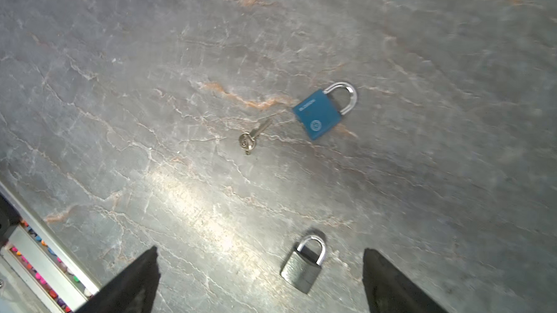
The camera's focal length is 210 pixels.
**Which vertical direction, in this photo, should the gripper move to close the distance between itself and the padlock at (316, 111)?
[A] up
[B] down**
A

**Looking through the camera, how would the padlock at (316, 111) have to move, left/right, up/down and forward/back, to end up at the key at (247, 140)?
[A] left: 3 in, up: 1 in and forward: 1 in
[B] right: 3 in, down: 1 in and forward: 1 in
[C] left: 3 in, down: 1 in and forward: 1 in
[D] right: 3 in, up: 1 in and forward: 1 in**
C

